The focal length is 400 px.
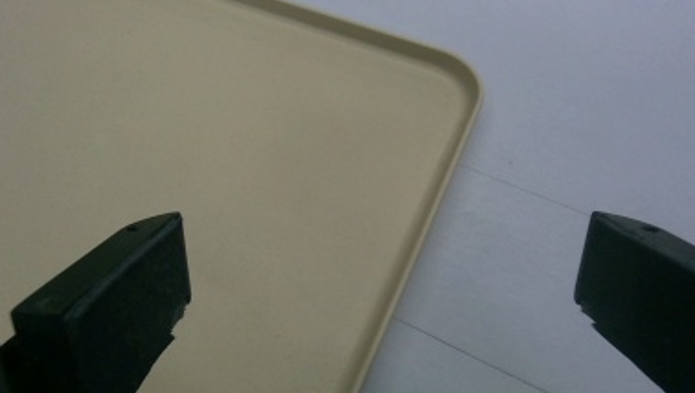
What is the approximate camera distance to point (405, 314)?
0.613ft

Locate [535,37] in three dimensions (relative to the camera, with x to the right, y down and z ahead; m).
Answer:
(0.121, -0.103, 0.259)

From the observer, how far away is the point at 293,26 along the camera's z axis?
268 mm

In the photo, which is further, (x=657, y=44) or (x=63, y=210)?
(x=657, y=44)

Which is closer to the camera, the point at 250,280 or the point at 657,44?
the point at 250,280

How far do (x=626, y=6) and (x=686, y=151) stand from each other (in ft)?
0.369

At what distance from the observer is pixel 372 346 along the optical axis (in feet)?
0.565

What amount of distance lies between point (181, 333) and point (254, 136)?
11.3 cm

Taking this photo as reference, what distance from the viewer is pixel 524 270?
0.644 ft

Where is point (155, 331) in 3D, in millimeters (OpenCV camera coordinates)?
(-39, 27, 79)

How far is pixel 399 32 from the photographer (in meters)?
0.263

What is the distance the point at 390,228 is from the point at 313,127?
0.250 feet

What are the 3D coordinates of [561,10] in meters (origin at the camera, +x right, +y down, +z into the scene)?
(0.143, -0.125, 0.269)

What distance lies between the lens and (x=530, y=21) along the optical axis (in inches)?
10.45

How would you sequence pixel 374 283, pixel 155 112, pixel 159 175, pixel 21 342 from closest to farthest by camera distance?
pixel 21 342 → pixel 374 283 → pixel 159 175 → pixel 155 112

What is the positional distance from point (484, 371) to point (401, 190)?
0.095m

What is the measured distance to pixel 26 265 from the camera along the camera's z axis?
197 millimetres

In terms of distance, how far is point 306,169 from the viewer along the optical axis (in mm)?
222

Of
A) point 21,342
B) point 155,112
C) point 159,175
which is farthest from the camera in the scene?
point 155,112

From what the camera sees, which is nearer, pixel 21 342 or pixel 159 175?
pixel 21 342

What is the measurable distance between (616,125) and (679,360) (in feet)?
0.646

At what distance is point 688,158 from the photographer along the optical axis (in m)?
0.217

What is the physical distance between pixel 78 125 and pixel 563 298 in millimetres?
284
